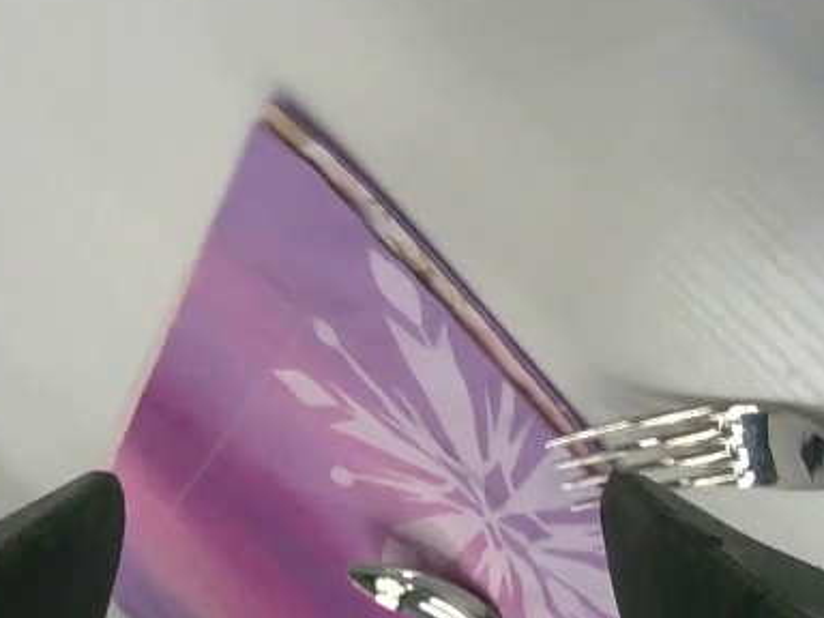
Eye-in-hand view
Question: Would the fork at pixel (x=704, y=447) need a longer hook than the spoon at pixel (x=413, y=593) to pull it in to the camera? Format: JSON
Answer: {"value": "no"}

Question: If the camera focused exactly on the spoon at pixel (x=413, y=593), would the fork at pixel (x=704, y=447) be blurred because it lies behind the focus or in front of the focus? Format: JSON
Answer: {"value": "in front of the focus"}

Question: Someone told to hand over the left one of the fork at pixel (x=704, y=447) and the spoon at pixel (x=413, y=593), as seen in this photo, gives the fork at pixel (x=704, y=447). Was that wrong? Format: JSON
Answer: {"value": "yes"}

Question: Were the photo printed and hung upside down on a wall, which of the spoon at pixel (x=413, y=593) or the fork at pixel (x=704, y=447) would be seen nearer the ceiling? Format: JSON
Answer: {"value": "the spoon"}

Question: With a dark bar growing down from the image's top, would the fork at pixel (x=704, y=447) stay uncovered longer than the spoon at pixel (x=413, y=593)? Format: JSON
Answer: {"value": "no"}

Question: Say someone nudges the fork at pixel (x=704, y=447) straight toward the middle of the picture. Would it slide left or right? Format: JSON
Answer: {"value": "left"}

